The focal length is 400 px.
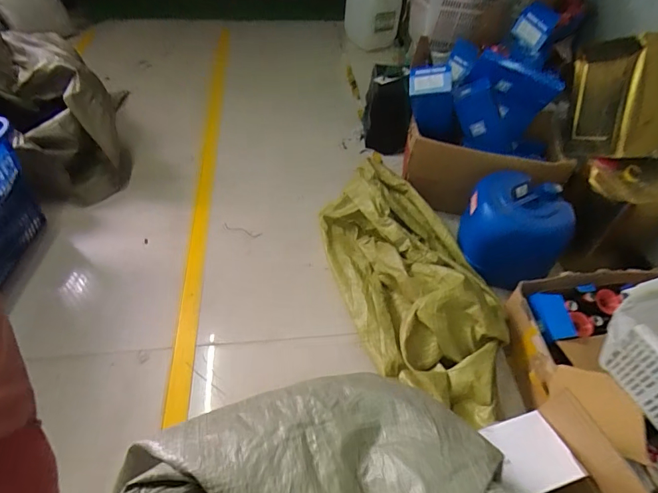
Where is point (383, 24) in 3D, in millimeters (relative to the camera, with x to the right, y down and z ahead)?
(320, -1309, 2367)

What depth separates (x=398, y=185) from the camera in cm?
147.6

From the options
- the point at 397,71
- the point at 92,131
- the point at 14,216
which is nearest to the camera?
the point at 14,216

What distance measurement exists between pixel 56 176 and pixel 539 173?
65.45 inches

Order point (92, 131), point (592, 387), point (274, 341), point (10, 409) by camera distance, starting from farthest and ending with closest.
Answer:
1. point (92, 131)
2. point (274, 341)
3. point (592, 387)
4. point (10, 409)

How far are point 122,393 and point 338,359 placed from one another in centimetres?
56.9

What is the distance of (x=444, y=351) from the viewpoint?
1.052 metres

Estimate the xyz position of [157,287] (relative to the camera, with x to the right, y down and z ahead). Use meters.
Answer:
(-0.564, 0.135, 1.321)

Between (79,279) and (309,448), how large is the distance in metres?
1.137

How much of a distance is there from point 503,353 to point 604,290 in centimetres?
31.6

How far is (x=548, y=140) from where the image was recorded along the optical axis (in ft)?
5.457

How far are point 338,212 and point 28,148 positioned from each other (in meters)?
1.074

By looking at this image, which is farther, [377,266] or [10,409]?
[377,266]

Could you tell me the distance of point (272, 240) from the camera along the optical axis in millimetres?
1434

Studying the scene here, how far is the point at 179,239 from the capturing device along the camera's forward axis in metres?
1.424

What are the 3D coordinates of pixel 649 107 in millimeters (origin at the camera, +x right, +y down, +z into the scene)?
(958, -416, 1197)

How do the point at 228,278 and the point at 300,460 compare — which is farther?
the point at 228,278

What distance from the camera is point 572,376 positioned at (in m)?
0.847

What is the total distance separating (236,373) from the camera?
109.9 centimetres

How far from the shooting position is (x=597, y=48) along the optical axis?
4.058 feet

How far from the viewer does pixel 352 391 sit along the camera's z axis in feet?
2.252

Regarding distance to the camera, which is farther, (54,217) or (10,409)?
(54,217)

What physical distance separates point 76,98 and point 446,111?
1299 millimetres
